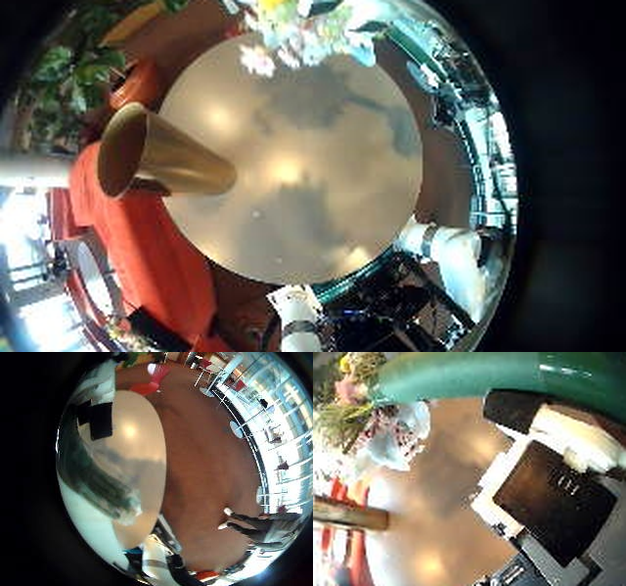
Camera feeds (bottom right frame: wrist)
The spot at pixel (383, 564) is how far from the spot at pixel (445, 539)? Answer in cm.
~31.3cm
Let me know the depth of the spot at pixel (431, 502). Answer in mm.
~359mm
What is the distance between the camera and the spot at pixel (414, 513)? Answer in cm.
~37.5cm
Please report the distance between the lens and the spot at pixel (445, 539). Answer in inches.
~11.6in
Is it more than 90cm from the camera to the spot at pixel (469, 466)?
no
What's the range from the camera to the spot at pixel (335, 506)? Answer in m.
~0.284m
